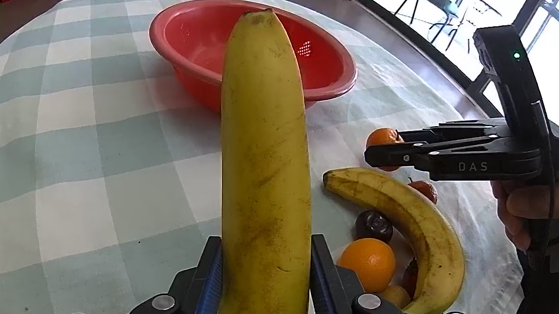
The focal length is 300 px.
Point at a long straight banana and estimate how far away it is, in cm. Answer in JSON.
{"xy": [264, 215], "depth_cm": 9.9}
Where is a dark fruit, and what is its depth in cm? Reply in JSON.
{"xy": [370, 224], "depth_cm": 20.1}
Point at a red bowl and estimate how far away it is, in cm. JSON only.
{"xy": [191, 32], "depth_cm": 28.1}
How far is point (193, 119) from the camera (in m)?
0.25
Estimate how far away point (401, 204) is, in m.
0.20
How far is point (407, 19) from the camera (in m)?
2.33
